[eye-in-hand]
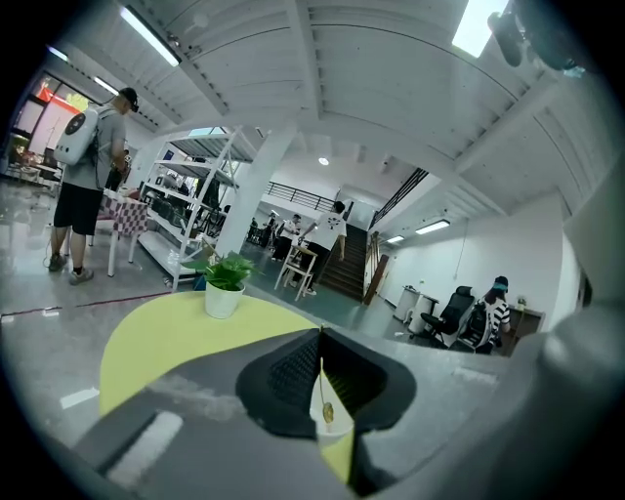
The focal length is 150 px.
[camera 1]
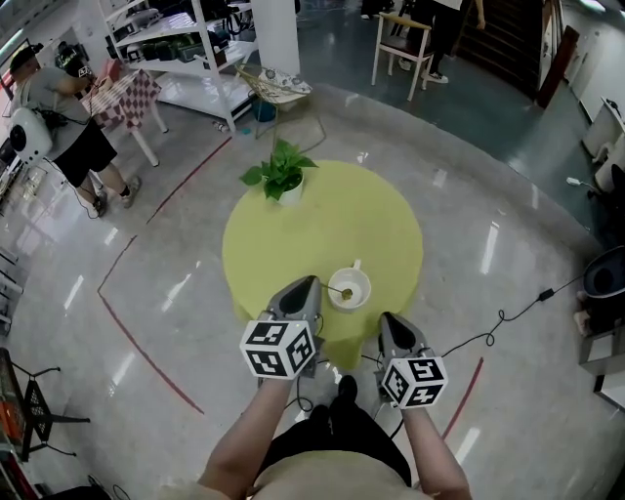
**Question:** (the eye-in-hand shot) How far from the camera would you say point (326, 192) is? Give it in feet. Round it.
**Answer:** 21 ft

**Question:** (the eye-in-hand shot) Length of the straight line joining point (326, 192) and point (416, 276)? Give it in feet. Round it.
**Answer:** 16 ft

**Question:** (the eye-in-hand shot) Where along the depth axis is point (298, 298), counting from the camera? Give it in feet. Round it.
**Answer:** 7 ft

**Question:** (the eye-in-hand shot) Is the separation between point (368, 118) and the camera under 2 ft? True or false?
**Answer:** false

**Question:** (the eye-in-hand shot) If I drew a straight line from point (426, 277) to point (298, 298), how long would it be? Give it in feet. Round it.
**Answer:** 9 ft

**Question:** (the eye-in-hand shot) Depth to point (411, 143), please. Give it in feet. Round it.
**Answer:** 5 ft

